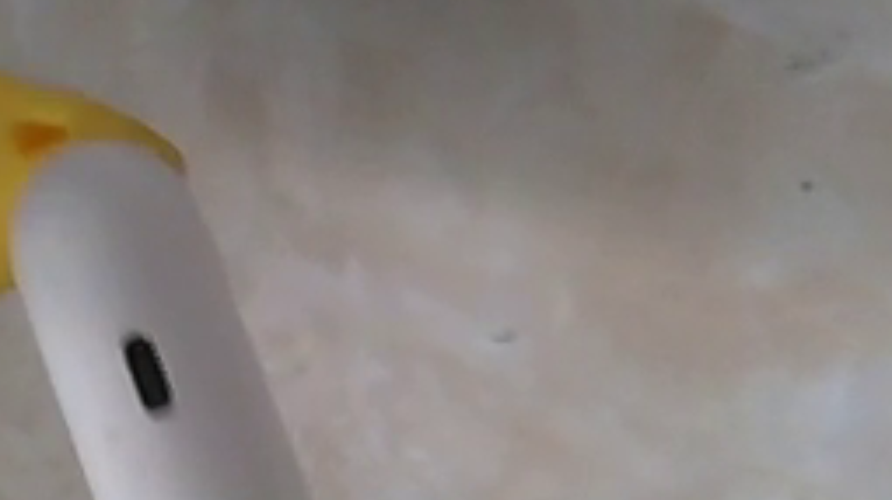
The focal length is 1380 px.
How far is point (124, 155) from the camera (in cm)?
14.4
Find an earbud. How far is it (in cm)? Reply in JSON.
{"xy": [117, 267], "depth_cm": 13.6}
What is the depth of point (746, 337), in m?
0.236
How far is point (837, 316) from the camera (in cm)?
22.2
